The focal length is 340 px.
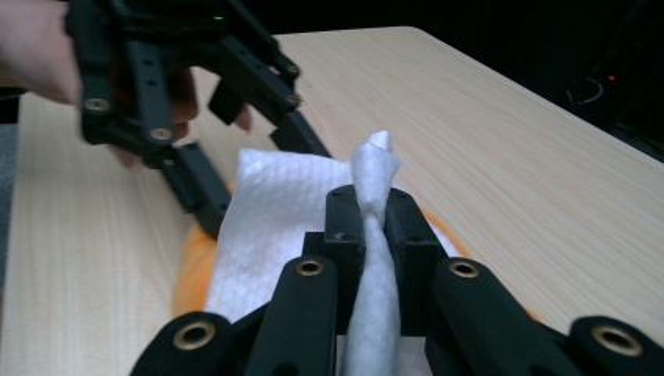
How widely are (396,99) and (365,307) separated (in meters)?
0.39

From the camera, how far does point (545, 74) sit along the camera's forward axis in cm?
147.4

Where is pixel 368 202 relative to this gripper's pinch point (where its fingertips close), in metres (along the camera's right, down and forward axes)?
(0.002, -0.002, -0.017)

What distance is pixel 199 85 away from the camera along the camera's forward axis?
39.3cm

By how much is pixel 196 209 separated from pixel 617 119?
6.008ft

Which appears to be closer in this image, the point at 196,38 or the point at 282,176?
the point at 282,176

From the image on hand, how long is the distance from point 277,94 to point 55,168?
22.3 centimetres

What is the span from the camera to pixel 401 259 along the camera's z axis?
2.96 inches

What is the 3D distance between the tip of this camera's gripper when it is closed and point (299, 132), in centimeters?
7.2

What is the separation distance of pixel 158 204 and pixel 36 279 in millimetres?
83

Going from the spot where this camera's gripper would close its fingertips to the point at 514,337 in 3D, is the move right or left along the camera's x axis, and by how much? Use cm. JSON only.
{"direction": "right", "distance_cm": 1.8}

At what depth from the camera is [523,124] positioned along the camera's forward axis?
1.380 ft

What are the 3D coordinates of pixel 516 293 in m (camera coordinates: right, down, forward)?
(0.128, 0.074, 0.235)

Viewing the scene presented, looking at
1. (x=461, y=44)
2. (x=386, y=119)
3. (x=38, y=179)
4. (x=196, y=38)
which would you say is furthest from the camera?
(x=461, y=44)

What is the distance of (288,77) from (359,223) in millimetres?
125

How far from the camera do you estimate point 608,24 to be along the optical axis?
54.02 inches

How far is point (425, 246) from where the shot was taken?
0.241ft

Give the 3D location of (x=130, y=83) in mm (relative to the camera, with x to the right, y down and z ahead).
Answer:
(-90, -47, 151)

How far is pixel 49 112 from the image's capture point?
32.2 cm

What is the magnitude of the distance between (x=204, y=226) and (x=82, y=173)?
0.21m

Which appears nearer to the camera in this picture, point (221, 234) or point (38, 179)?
point (221, 234)

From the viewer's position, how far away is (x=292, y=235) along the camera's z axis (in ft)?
0.38

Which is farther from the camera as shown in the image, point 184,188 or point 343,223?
point 184,188

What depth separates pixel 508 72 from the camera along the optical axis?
152.3 centimetres

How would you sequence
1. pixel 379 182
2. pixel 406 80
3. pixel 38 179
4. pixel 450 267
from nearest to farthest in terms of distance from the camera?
pixel 450 267 < pixel 379 182 < pixel 38 179 < pixel 406 80

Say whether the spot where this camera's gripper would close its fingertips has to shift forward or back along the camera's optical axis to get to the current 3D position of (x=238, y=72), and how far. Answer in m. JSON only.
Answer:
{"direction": "forward", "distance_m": 0.057}

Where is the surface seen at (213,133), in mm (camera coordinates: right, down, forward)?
(-114, -52, 330)
